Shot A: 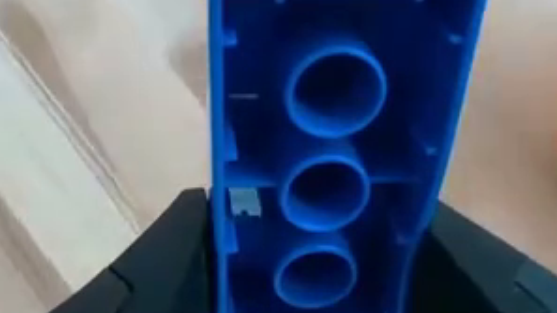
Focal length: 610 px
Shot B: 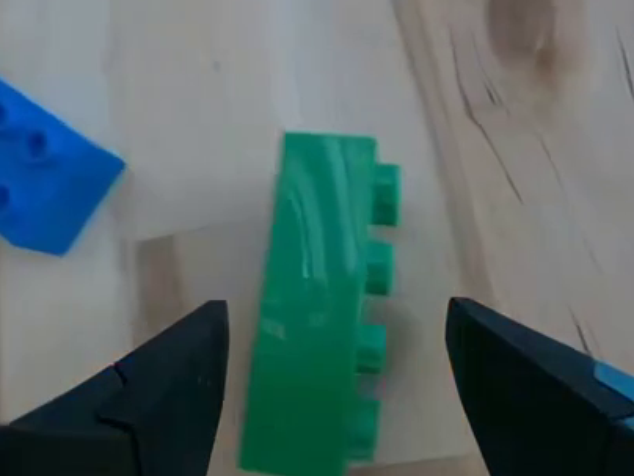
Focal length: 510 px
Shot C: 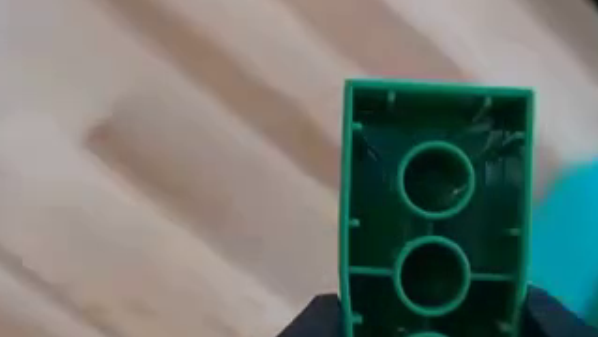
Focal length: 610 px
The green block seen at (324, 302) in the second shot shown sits 0.098 metres from the camera.
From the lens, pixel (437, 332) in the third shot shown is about 0.094 metres away.
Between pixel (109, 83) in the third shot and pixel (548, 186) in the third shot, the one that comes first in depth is pixel (109, 83) in the third shot.
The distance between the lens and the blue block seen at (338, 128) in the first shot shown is 0.080 metres.
